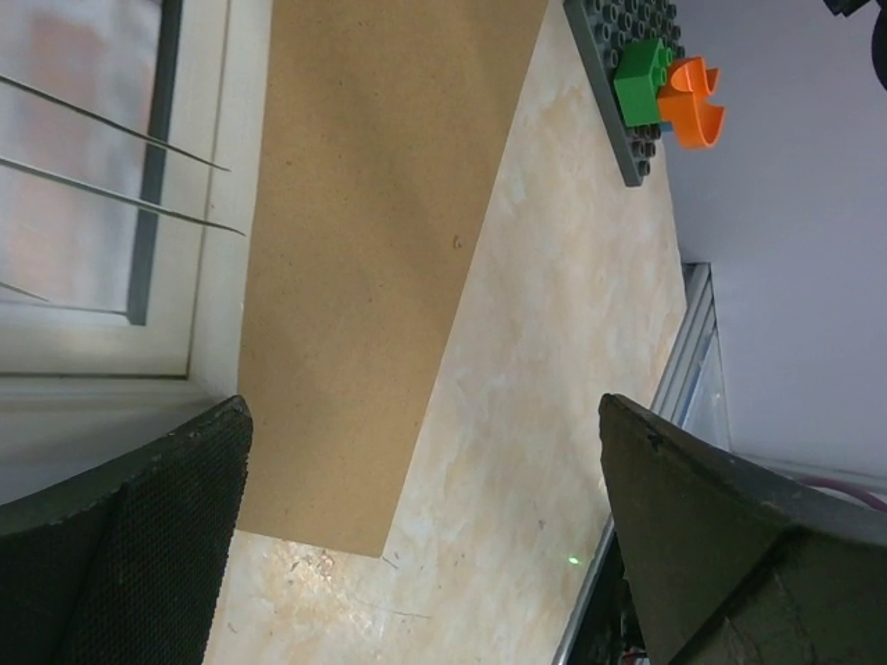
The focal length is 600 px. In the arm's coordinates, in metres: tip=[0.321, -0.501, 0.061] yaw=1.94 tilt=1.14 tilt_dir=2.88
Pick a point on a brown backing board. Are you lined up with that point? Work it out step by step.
Brown backing board: at (395, 75)
Spot straight below the gripper: (308, 394)
Offset right in the image: about 0.035 m
Offset up in the image: about 0.101 m
Image right, in the arm's axes = (cos(yaw), sin(yaw)) = (cos(1.94), sin(1.94)) = (-0.361, 0.933)
Image up, in the arm's axes = (-sin(yaw), cos(yaw)) = (-0.933, -0.361)
Move = offset right * image right + offset up * image up = 0.035 * (-0.361, 0.933) + 0.101 * (-0.933, -0.361) = (-0.107, -0.004) m
Goal = tip + move = (0.321, -0.501) + (-0.107, -0.004) = (0.214, -0.505) m
Length of the move = sqrt((-0.107)^2 + (-0.004)^2) = 0.107 m
Lined up (within 0.02 m)? 0.107 >= 0.02, so no
